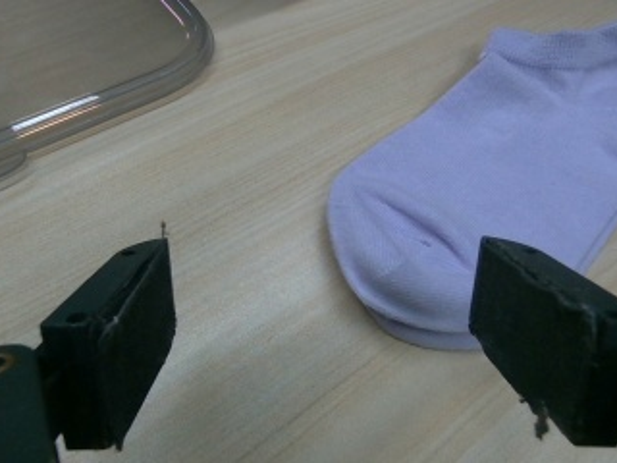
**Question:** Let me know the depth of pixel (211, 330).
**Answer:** roughly 5.1in

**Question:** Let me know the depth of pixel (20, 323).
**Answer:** roughly 4.9in

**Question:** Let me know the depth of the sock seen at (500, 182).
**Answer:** roughly 6.7in

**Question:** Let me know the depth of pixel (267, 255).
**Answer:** roughly 5.7in

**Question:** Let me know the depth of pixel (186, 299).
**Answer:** roughly 5.2in

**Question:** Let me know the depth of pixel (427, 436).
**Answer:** roughly 4.7in

